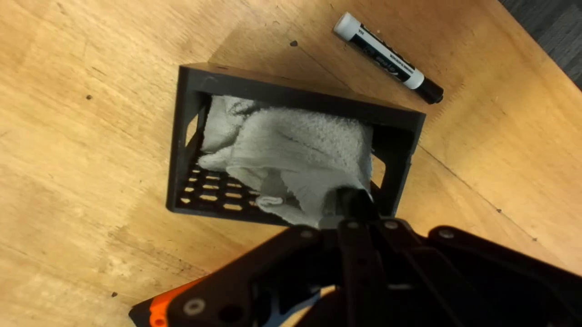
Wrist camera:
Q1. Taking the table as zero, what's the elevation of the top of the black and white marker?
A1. 18 mm

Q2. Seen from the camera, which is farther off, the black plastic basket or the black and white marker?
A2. the black and white marker

